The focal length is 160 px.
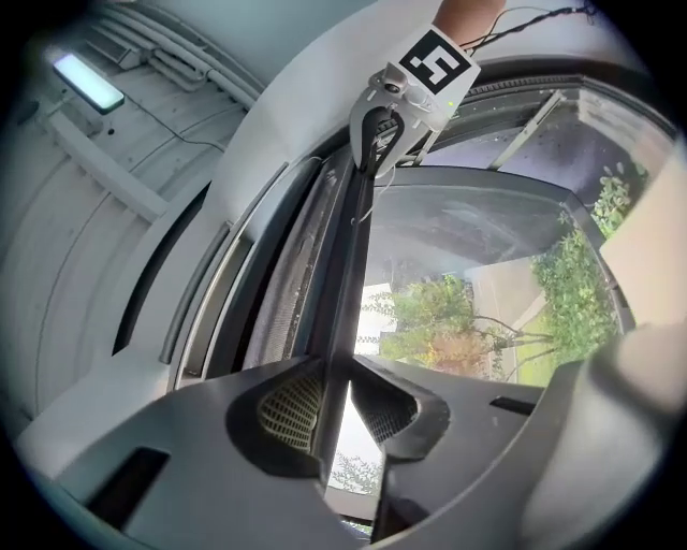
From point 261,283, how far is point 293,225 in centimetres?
12.2

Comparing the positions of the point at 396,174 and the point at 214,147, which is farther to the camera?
the point at 214,147

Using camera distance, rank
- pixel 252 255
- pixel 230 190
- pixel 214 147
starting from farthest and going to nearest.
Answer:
pixel 214 147 → pixel 230 190 → pixel 252 255

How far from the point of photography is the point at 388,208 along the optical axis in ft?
1.38

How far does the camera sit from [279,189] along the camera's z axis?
1.795 feet

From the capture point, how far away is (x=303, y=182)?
13.61 inches

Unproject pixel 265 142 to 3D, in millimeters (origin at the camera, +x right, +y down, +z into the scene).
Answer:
(-237, -419, 399)

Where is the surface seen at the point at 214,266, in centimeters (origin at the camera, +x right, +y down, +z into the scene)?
(-24.2, -1.6, 26.3)

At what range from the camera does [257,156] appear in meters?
0.44

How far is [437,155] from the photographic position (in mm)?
335

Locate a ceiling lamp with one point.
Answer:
[87, 81]

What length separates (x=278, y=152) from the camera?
431mm

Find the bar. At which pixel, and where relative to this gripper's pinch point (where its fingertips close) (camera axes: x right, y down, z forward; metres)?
[349, 270], offset (-0.001, -0.057, 0.022)

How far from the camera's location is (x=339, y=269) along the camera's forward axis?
0.434 feet

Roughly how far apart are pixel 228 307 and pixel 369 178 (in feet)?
0.86

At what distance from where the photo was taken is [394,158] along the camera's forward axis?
0.601ft

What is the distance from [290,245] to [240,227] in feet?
0.54

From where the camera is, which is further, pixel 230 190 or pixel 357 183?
pixel 230 190

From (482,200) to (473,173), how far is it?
0.08 meters
